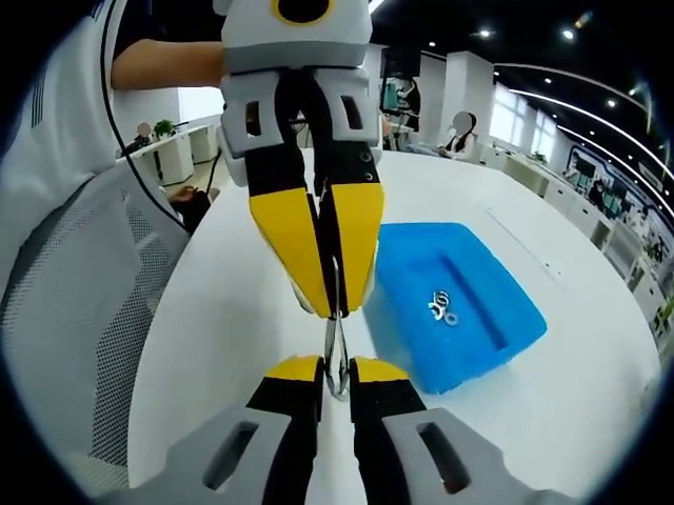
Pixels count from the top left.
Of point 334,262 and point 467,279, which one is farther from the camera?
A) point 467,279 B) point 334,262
A) point 467,279

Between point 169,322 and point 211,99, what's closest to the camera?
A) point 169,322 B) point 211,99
A) point 169,322

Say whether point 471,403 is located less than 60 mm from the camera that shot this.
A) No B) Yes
A) No

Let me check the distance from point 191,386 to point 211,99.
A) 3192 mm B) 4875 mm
B) 4875 mm

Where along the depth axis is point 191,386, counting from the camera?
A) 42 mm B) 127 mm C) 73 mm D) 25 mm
B) 127 mm

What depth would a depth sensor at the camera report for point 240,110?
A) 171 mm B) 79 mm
B) 79 mm

